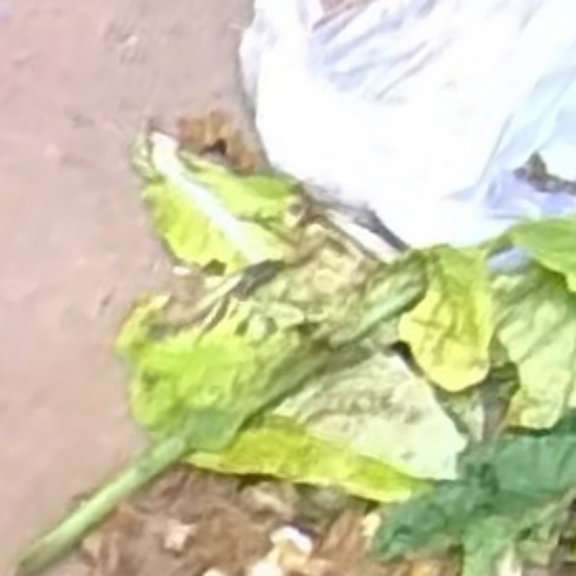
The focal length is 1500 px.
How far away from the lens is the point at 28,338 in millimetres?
579

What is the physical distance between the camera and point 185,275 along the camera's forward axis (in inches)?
23.56

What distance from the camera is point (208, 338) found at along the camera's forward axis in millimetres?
579

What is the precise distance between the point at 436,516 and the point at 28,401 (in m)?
0.16

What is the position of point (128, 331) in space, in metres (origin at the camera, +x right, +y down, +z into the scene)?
(-0.062, 0.017, 0.579)

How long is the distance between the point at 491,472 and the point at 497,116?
192 millimetres

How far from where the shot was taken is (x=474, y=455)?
50.8cm

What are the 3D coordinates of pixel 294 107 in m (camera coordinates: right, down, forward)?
(0.003, -0.079, 0.655)

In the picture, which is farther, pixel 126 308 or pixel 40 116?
pixel 40 116

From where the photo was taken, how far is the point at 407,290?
0.57 meters

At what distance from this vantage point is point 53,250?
0.61 meters

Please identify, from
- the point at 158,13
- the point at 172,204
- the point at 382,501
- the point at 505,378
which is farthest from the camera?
the point at 158,13

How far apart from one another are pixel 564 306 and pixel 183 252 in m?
0.15

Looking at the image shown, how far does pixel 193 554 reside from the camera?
50.8 centimetres

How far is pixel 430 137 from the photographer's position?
2.083 feet

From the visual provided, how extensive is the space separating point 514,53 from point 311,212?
0.375ft

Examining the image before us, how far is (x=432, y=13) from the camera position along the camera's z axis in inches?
25.51

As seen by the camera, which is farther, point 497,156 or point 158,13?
point 158,13

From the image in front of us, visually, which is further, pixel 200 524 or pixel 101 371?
pixel 101 371

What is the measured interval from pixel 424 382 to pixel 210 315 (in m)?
0.09

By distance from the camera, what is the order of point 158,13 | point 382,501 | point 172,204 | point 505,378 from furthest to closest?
point 158,13 > point 172,204 > point 505,378 > point 382,501

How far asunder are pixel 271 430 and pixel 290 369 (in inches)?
1.41

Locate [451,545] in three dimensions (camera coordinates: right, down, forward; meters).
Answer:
(0.054, 0.086, 0.501)
